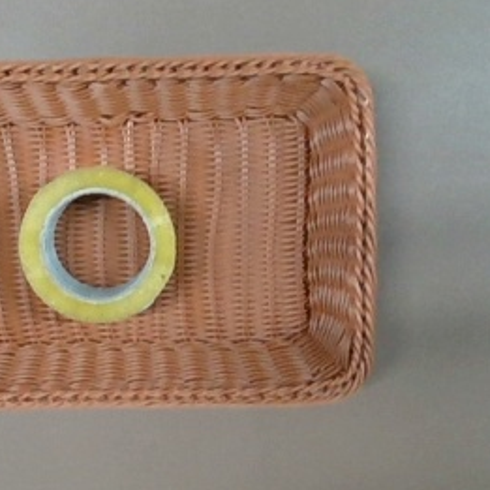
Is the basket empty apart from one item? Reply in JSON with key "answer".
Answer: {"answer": "yes"}
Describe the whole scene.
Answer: A brown woven basket with rounded corners sits on a plain grey surface, its left side cut off by the edge of the photo. Inside it, a roll of yellowish tape lies flat, with the woven bottom showing through its centre.
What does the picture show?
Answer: A roll of yellowish tape lies in a brown woven basket on a grey surface.
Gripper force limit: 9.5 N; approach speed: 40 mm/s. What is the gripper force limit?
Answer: 9.5 N
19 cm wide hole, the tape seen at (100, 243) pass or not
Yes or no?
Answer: yes
